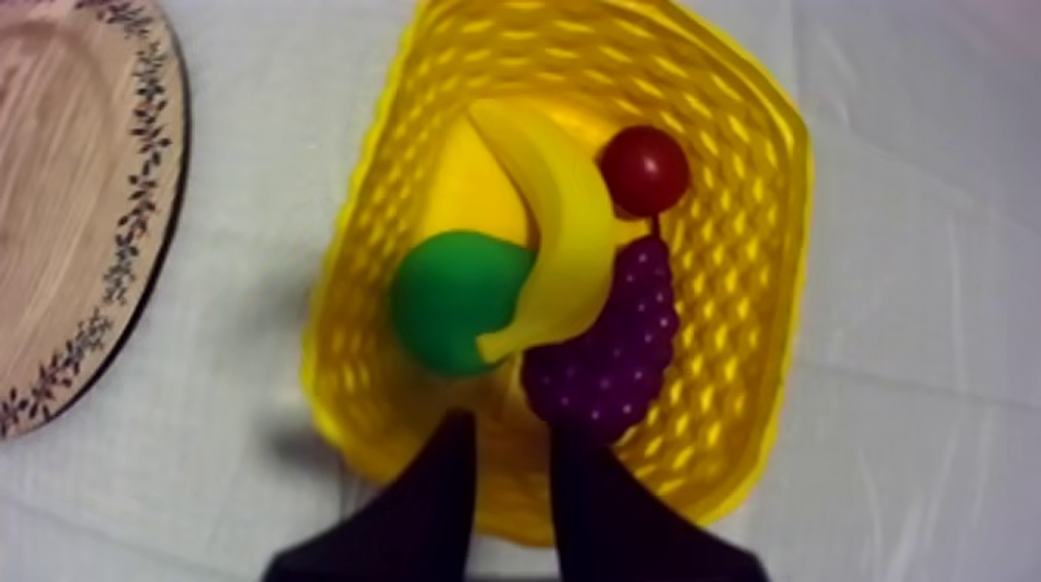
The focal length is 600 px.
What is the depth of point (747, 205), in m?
0.273
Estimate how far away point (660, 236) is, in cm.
30.9
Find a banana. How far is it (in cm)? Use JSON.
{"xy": [558, 217], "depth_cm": 25.5}
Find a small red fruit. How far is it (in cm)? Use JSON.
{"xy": [643, 167], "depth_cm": 28.3}
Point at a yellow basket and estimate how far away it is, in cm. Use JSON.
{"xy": [745, 310], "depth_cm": 25.8}
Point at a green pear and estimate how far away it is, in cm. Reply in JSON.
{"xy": [448, 302], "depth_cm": 23.9}
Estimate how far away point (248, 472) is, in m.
0.263
